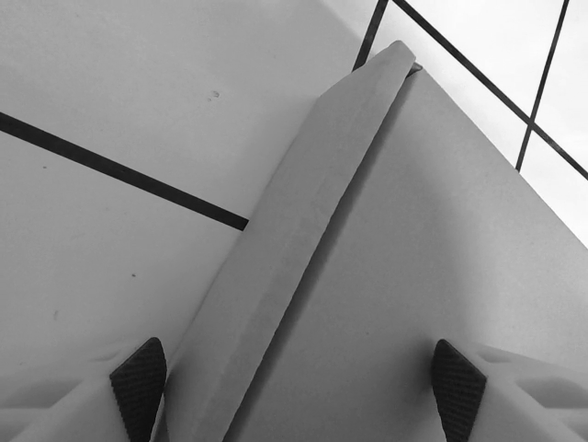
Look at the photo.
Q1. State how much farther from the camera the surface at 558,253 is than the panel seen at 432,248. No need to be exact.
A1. 3 centimetres

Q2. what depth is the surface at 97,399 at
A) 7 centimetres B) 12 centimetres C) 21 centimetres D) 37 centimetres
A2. A

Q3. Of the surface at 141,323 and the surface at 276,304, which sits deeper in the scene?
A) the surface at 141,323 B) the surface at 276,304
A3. A

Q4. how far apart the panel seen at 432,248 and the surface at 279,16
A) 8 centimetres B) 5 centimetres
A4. A

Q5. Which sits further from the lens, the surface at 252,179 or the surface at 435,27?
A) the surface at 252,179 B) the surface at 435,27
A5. B

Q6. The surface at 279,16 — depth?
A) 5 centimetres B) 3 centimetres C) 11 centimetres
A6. C

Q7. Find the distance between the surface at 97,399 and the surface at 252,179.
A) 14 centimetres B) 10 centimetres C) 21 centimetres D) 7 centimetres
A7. D

